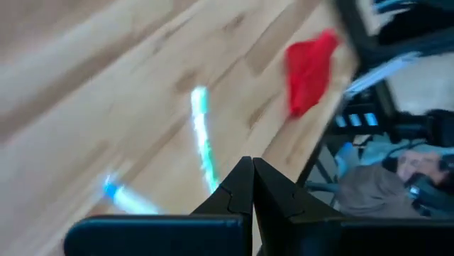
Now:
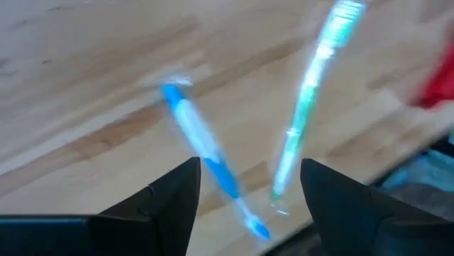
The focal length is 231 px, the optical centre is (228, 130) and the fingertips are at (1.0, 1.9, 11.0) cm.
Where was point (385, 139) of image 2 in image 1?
[285, 150]
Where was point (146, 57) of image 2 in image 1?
[82, 174]
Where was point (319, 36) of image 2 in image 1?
[192, 113]
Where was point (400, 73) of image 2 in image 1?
[267, 105]
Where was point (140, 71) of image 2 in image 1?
[82, 184]
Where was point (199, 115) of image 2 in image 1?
[136, 193]
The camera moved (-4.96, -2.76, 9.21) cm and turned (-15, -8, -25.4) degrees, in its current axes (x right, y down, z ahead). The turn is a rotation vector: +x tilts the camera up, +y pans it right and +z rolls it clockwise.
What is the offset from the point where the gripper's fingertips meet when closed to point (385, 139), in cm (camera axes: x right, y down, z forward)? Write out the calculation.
Same point in image 1: (285, 150)
Lens distortion: small
With the camera's turn undone = (285, 150) rotated by (15, 8, 25.4) degrees = (318, 122)
Parallax in x = 318 - 385 = -67 px
Pixels from centre = 318 - 228 = 90 px
Depth = (focal length × move right - pixels from centre × move ahead) / parallax = (231 × (-4.96) - 90 × 9.21) / (-67) = (-1145.76 - 828.9) / (-67) = -1974.66 / (-67) = 29.5 cm
Right of the camera ≈ 20.3 cm
Down from the camera ≈ 1.2 cm
Offset = (right, down, depth) - fingertips = (20.3, 1.2, 29.5) - (1.0, 1.9, 11.0) = (19.3, -0.7, 18.5) cm
Would closing now pinch that exact spot? no
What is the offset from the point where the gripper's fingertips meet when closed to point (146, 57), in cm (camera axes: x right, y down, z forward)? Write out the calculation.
Same point in image 1: (82, 174)
Lens distortion: small, but the parallax is too slight for a reliable depth
Depth by eye ≈ 13.9 cm
Right of the camera = (x - centre x) × depth / focal length = (146 - 228) × 13.9 / 231 = -4.9 cm
Down from the camera = (y - centre y) × depth / focal length = (57 - 130) × 13.9 / 231 = -4.4 cm
Offset = (right, down, depth) - fingertips = (-4.9, -4.4, 13.9) - (1.0, 1.9, 11.0) = (-5.9, -6.3, 2.9) cm
Would closing now pinch that exact spot? no
